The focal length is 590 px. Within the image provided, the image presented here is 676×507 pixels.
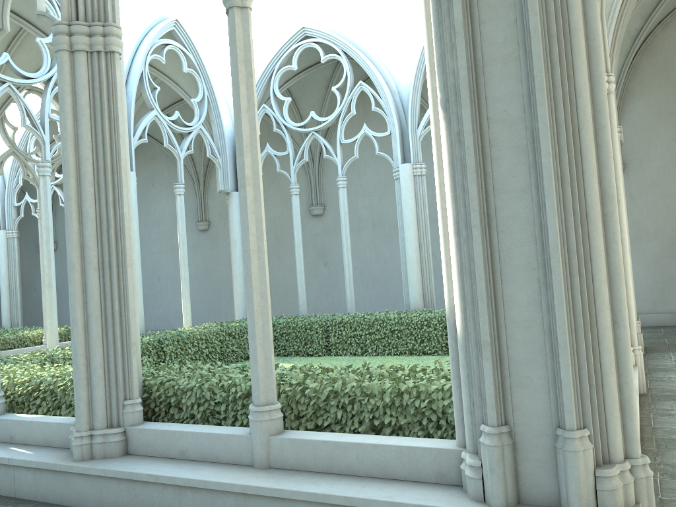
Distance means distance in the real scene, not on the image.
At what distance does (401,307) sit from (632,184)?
693 centimetres

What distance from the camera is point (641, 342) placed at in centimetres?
1027

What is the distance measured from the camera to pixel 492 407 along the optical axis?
3.30 meters

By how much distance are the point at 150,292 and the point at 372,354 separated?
12495 mm

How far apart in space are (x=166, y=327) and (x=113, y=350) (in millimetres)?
17159

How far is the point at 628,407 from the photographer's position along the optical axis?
10.7ft

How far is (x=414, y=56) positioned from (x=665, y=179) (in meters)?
6.81

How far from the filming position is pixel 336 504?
364cm

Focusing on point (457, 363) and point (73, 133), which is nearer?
point (457, 363)

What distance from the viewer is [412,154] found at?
498 inches

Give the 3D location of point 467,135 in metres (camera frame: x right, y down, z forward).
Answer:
(0.74, -0.68, 3.38)

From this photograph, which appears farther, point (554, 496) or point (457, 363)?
point (457, 363)

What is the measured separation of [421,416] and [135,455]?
95.3 inches

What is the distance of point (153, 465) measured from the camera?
454 centimetres

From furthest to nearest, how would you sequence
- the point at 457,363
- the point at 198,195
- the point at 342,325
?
1. the point at 198,195
2. the point at 342,325
3. the point at 457,363

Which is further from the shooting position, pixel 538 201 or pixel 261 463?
pixel 261 463

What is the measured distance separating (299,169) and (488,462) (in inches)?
640

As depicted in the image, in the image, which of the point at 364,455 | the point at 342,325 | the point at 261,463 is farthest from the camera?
the point at 342,325

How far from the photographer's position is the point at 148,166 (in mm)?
21912

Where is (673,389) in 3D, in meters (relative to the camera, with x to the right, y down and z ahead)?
(4.23, 1.72, 7.38)

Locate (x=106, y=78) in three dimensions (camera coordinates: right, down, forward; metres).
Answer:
(-2.02, -1.53, 5.11)

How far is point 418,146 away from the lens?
41.7ft

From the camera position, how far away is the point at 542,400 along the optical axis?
3255 millimetres
